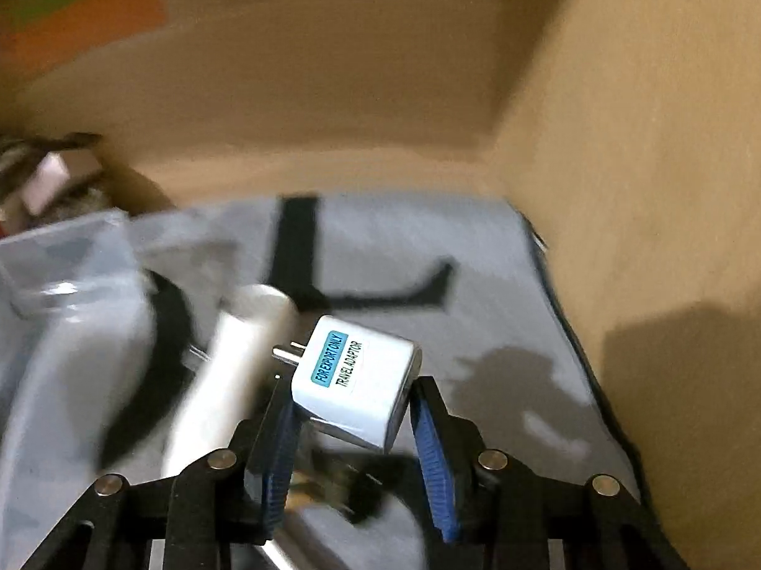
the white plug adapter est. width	33 mm.
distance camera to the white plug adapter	106 mm.
